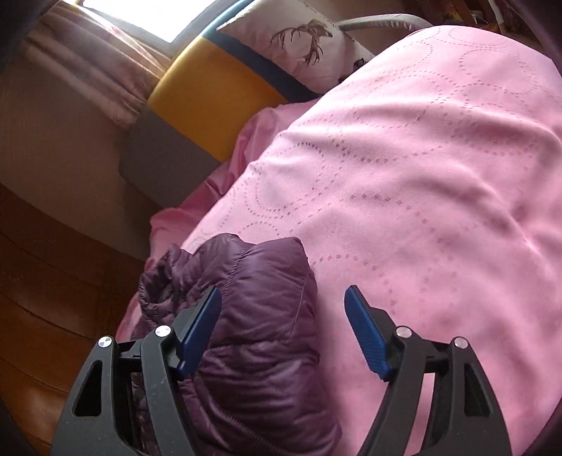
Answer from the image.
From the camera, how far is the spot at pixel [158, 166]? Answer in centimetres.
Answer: Around 83.5 centimetres.
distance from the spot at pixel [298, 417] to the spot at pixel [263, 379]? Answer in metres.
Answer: It comes to 0.036 metres.
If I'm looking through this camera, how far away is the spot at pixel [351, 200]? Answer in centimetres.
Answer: It's about 18.0 centimetres away.
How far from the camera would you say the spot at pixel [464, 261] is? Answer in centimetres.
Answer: It's roughly 9.6 centimetres from the lens.
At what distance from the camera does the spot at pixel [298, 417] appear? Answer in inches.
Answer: It's about 3.9 inches away.
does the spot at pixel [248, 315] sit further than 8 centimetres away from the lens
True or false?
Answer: True.
